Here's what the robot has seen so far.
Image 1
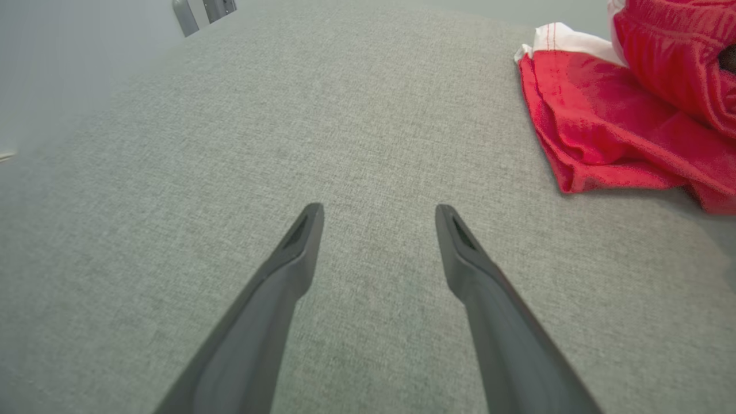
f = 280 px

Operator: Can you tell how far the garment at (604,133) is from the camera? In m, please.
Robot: Approx. 0.158 meters.
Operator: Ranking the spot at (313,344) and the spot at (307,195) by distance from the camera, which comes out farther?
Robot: The spot at (307,195).
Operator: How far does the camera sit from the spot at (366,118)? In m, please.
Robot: Approx. 0.191 meters.
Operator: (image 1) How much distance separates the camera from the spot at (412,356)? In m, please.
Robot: Approx. 0.116 meters.
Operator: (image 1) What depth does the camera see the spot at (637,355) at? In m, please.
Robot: Approx. 0.115 meters.
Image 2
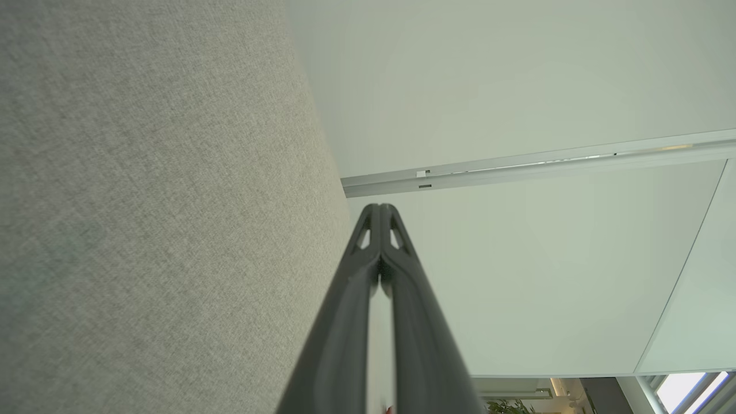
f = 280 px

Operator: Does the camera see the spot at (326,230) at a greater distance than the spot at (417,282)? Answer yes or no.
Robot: Yes.
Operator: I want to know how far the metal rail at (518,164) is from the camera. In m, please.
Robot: Approx. 0.706 meters.
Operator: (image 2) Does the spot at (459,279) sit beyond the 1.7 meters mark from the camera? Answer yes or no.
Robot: No.
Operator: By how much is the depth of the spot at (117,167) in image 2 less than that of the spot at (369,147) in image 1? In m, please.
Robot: 0.049 meters.
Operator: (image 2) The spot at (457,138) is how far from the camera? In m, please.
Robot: Approx. 0.691 meters.
